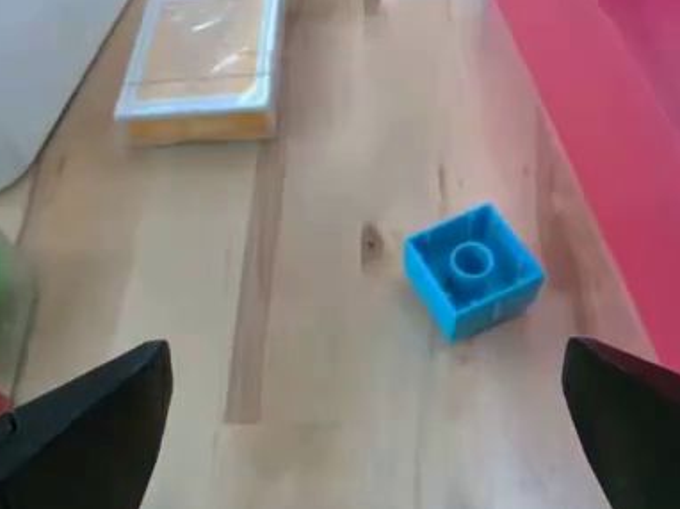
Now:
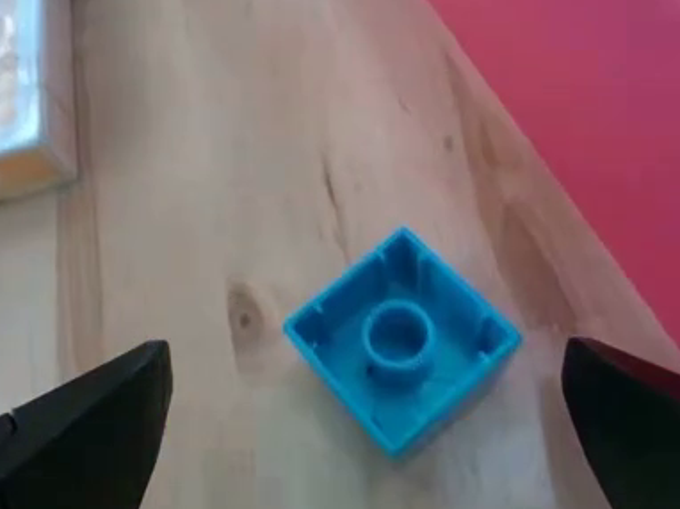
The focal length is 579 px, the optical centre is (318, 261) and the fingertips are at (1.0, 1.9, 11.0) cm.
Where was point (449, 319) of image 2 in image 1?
[503, 263]
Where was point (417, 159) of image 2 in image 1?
[504, 175]
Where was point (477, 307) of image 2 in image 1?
[522, 253]
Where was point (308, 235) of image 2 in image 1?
[422, 203]
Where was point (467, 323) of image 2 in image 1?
[513, 265]
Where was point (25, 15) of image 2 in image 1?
[265, 25]
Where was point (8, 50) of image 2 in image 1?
[251, 45]
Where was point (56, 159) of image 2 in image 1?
[268, 122]
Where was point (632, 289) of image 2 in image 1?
[622, 280]
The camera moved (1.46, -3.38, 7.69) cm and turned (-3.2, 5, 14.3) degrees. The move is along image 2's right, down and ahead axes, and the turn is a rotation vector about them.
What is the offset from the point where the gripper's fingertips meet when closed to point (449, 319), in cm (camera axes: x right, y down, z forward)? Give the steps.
In image 1: (503, 263)
Lens distortion: small
Without the rotation = (503, 263) rotated by (3.2, -5, -14.3) degrees = (441, 193)
Parallax in y = 193 − 319 = -126 px
Pixels from centre = 193 − 261 = -68 px
Depth = (focal length × move down − pixels from centre × move ahead) / parallax = (579 × (-3.38) − (-68) × 7.69) / (-126) = (-1957.02 − (-522.92)) / (-126) = -1434.1 / (-126) = 11.4 cm
Right of the camera = (x − centre x) × depth / focal length = (449 − 318) × 11.4 / 579 = 2.6 cm
Down from the camera = (y − centre y) × depth / focal length = (319 − 261) × 11.4 / 579 = 1.1 cm
From the fingertips = (right, down, depth) − fingertips = (2.6, 1.1, 11.4) − (1.0, 1.9, 11.0) = (1.6, -0.8, 0.4) cm
Is that point where the fingertips would close? maybe
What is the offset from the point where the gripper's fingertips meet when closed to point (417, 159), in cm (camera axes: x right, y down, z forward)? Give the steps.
In image 1: (504, 175)
Lens distortion: small
Without the rotation = (504, 175) rotated by (3.2, -5, -14.3) degrees = (422, 107)
Parallax in y = 107 − 159 = -52 px
Pixels from centre = 107 − 261 = -154 px
Depth = (focal length × move down − pixels from centre × move ahead) / parallax = (579 × (-3.38) − (-154) × 7.69) / (-52) = (-1957.02 − (-1184.26)) / (-52) = -772.76 / (-52) = 14.9 cm
Right of the camera = (x − centre x) × depth / focal length = (417 − 318) × 14.9 / 579 = 2.5 cm
Down from the camera = (y − centre y) × depth / focal length = (159 − 261) × 14.9 / 579 = -2.6 cm
From the fingertips = (right, down, depth) − fingertips = (2.5, -2.6, 14.9) − (1.0, 1.9, 11.0) = (1.5, -4.5, 3.9) cm
Is that point where the fingertips would close? no
